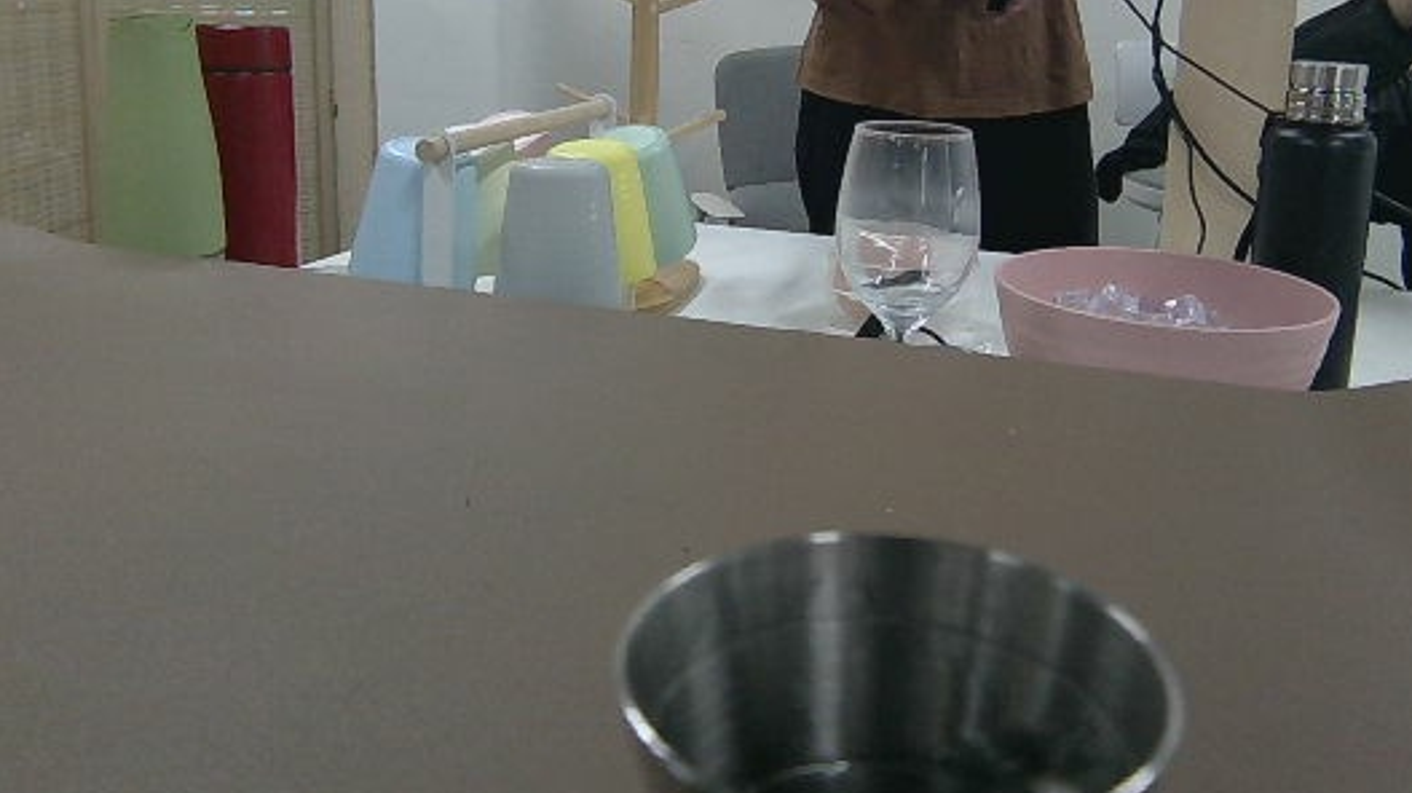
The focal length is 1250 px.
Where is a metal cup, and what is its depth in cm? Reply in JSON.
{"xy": [839, 692], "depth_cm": 13.9}
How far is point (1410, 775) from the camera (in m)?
0.28
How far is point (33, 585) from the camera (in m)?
0.34
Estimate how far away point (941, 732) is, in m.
0.14
